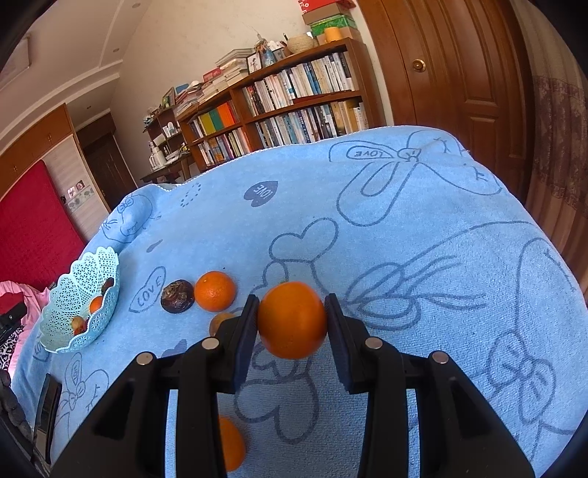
Q: From the camera, how far is pixel (306,242)? Roughly is fine.
A: ~233 mm
Q: what is distance of the orange near (292,319) to the camera
Roughly is fine.
A: ~100 mm
Q: Depth ordering question: pixel (106,318) in front of pixel (384,160) relative to the camera?
A: yes
Q: Where along the depth axis is pixel (222,250), counting from the camera? Roughly is fine.
A: ~274 mm
Q: How much more remote from the camera is pixel (291,199) than pixel (235,296)? Roughly is fine.
A: ~108 mm
Q: If you stretched a string from the orange near (292,319) straight to pixel (300,246), how long would it be? Roughly is fine.
A: ~136 mm
Q: Give me the range from the camera to pixel (300,246). Roughly is fine.
A: ~232 mm
Q: In three-dimensional space, how far apart are pixel (384,160) and pixel (306,242)? Roughly is fine.
A: ~190 mm
